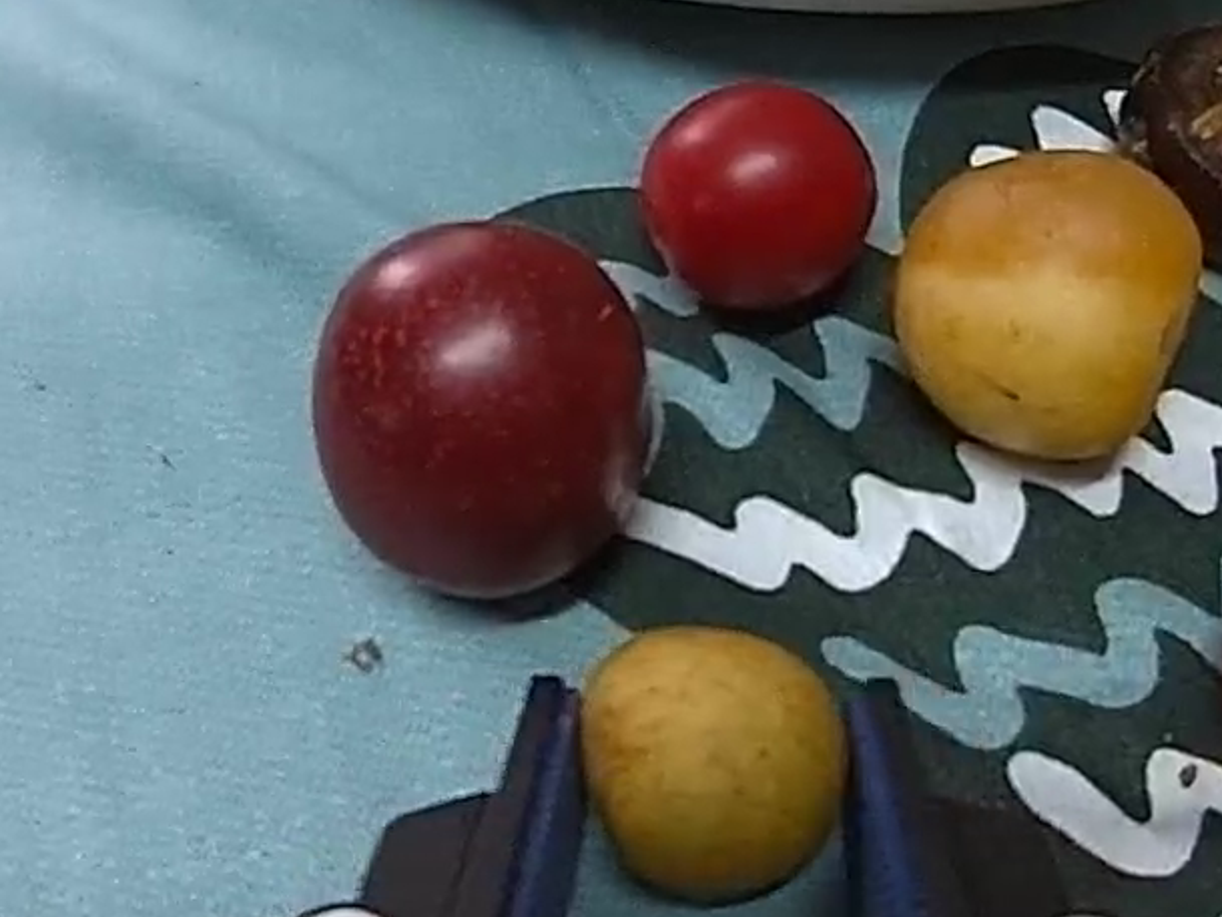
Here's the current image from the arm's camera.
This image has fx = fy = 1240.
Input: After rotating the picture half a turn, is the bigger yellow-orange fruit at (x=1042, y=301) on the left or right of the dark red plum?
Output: left
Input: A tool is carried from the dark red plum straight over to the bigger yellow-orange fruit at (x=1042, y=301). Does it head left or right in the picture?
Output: right
